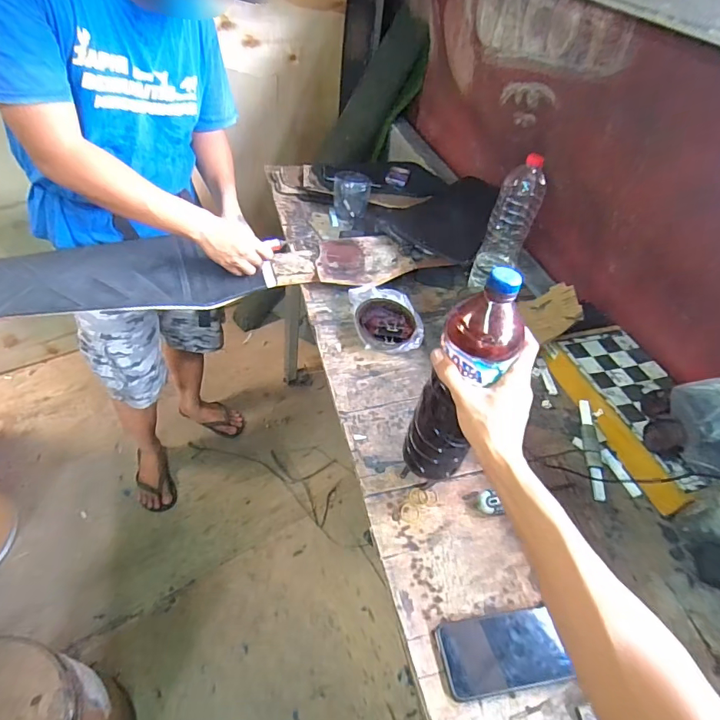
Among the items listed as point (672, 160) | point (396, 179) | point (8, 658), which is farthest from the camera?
point (396, 179)

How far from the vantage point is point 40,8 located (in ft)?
2.20

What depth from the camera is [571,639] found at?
0.35m

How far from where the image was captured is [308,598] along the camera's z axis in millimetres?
1272

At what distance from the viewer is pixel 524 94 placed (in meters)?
1.02

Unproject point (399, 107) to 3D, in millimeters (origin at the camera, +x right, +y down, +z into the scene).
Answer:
(151, -952, 1685)

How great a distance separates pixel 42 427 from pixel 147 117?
1.21 metres

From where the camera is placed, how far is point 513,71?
3.461ft

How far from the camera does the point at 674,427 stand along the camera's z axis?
2.311 feet

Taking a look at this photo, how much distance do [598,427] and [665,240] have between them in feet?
1.10

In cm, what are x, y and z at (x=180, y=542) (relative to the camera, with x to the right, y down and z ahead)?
(-53.6, 54.6, 135.2)

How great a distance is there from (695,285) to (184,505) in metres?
1.43

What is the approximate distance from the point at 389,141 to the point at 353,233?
0.82 meters

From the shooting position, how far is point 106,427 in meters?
1.56

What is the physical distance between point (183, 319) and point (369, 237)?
58.4 centimetres

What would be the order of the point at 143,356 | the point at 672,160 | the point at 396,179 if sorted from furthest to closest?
the point at 396,179 > the point at 143,356 > the point at 672,160

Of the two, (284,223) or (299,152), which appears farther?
(299,152)

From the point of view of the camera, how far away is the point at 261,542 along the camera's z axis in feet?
4.54

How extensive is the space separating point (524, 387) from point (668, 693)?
0.27m

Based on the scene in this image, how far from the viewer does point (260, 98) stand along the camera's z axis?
1.52m

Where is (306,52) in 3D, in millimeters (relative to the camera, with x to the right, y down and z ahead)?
(-182, -1041, 1508)

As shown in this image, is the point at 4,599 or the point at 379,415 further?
the point at 4,599

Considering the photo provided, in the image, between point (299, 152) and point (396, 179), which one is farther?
point (299, 152)
